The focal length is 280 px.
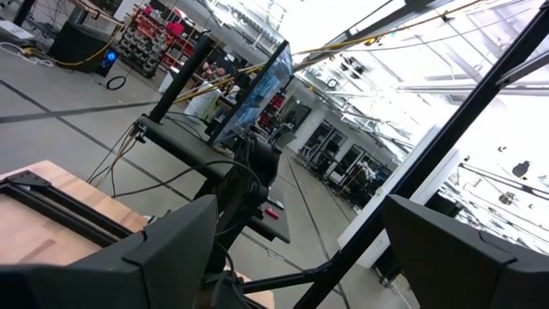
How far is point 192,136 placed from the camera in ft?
4.027

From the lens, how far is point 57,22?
3.991 m

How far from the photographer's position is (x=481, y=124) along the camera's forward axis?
3.699 m

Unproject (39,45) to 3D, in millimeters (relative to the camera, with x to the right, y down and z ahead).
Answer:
(-3036, -1435, 3523)

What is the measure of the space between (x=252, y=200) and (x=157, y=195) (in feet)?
7.537

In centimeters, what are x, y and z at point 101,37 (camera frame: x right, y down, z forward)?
(-250.9, -171.4, 393.6)

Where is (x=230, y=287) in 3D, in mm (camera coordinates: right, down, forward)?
(-79, 219, 466)

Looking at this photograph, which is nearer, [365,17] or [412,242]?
[412,242]

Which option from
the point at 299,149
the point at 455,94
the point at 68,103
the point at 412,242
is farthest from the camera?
the point at 299,149

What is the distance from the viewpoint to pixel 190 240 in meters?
0.081

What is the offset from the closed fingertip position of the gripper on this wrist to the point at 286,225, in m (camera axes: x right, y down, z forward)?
(0.032, 0.293, 1.166)

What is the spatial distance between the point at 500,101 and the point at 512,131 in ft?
1.556

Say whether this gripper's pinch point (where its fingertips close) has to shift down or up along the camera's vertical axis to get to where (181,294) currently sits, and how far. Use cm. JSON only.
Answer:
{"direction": "down", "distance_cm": 1.9}

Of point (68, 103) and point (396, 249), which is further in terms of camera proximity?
point (68, 103)

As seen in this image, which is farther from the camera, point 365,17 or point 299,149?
point 299,149

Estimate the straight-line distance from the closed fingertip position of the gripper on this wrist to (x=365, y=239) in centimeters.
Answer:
60.7

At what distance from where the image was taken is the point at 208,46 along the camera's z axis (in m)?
1.068

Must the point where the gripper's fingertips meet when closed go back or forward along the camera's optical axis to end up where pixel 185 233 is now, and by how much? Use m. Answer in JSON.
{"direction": "back", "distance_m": 0.032}

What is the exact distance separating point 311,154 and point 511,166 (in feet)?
10.410

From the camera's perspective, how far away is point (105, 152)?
2.608 m

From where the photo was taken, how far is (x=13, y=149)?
1923 mm

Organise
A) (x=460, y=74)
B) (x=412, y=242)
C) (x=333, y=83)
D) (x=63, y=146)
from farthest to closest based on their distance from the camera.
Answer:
(x=333, y=83) → (x=460, y=74) → (x=63, y=146) → (x=412, y=242)

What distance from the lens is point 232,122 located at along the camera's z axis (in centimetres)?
98.9

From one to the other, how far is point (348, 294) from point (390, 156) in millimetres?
3116

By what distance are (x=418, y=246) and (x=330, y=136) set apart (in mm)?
5595

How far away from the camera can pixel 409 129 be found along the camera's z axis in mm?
4977

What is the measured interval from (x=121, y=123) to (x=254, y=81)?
309.5cm
